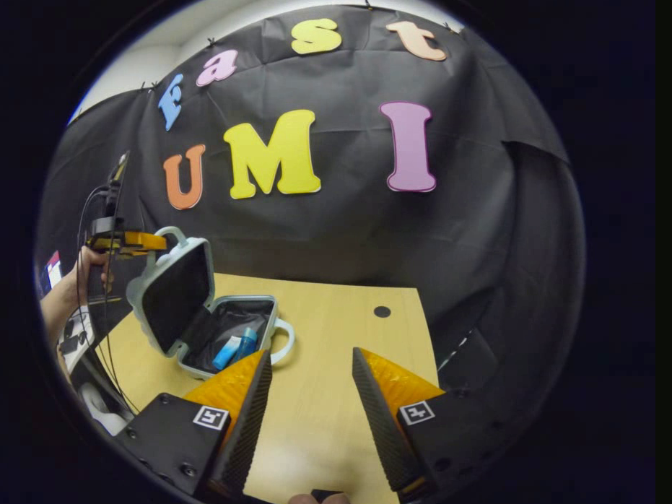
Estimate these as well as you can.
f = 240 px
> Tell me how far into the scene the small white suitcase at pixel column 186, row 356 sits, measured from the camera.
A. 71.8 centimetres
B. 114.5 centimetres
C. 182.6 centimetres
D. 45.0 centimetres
D.
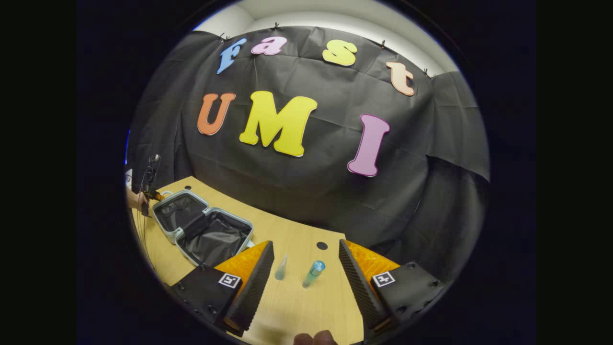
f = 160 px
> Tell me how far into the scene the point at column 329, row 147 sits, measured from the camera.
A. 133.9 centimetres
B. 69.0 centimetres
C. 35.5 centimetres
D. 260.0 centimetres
B.
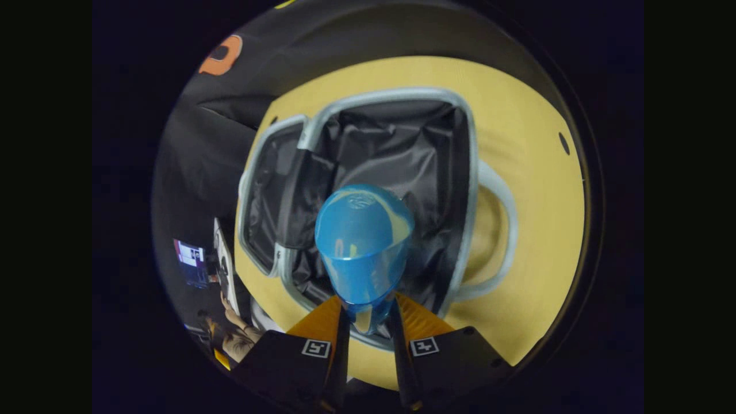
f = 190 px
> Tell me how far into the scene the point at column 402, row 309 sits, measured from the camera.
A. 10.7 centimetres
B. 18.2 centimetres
A.
